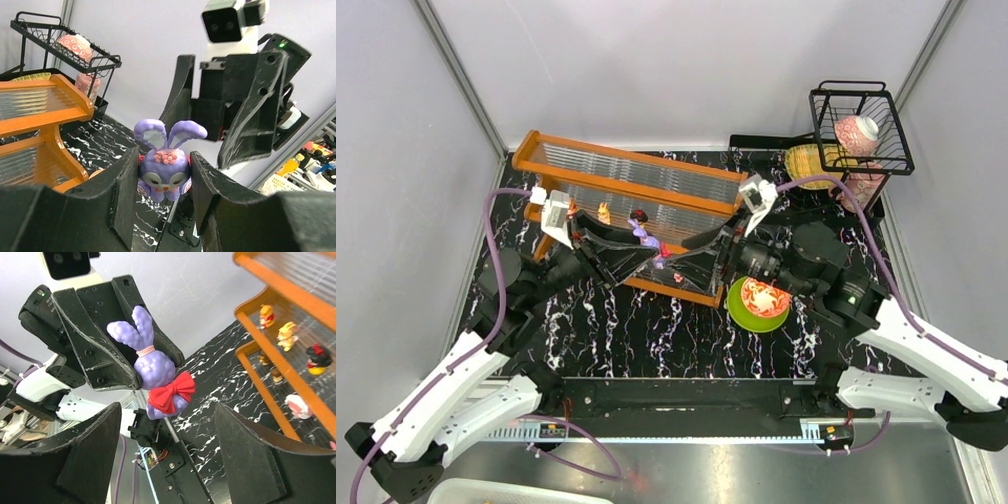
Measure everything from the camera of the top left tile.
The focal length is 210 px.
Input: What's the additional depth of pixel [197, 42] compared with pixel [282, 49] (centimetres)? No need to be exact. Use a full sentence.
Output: With pixel [282, 49] set to zero depth, pixel [197, 42] sits at 48 cm.
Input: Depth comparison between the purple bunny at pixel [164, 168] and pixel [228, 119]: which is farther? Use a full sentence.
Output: Comparing the purple bunny at pixel [164, 168] with pixel [228, 119], the object at greater depth is pixel [228, 119].
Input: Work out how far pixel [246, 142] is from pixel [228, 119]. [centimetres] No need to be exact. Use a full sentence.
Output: A string stretched from pixel [246, 142] to pixel [228, 119] would measure 6 cm.
